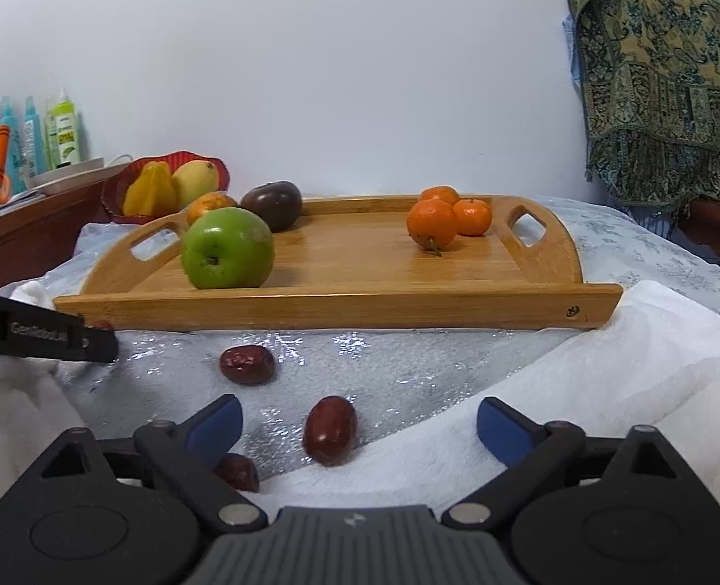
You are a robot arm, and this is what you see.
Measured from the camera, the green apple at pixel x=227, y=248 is 22.0 centimetres away.
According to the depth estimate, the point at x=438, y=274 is 26.5 centimetres from the camera.
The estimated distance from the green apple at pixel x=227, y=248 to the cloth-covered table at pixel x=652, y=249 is 40.6 centimetres.
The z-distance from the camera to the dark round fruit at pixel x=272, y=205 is 37.6 centimetres.
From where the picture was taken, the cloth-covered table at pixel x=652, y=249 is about 33.5 centimetres away.
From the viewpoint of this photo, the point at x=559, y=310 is 19.6 centimetres away.
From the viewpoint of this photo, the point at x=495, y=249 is 30.4 centimetres away.
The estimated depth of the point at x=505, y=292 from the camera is 19.5 centimetres.
